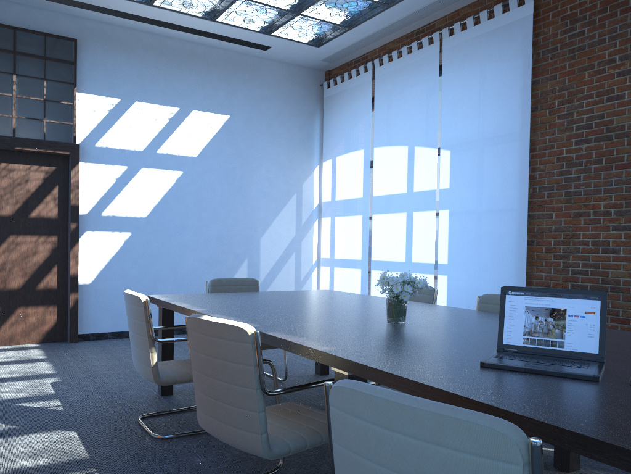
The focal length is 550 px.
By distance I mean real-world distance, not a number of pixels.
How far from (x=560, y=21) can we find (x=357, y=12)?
2.34 m

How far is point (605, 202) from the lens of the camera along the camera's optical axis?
4790 mm

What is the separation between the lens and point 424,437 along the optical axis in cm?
112

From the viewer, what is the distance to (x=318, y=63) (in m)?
8.26

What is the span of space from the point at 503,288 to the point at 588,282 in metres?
3.15

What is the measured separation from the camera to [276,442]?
2337 mm

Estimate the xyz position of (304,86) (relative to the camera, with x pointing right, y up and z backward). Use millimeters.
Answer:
(-176, 2663, -8432)

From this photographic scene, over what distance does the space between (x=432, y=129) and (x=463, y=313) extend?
3.45 meters

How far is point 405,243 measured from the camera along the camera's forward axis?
6884 millimetres

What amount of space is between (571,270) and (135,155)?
535 centimetres

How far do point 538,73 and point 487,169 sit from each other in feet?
3.41

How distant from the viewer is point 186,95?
7450 mm

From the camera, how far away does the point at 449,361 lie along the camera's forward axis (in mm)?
2077

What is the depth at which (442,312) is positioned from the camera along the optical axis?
3.69 m

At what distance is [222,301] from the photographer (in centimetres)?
414

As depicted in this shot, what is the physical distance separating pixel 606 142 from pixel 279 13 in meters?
3.94

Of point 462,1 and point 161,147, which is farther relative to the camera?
point 161,147

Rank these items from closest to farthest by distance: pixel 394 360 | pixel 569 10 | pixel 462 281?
pixel 394 360 → pixel 569 10 → pixel 462 281

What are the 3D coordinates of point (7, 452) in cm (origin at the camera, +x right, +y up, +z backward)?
(-181, -113, -320)

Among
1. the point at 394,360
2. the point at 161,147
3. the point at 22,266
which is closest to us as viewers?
the point at 394,360

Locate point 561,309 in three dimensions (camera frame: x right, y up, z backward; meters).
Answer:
(0.96, -0.20, -2.13)

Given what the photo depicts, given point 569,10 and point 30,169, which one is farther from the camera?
point 30,169

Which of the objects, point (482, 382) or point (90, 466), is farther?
point (90, 466)
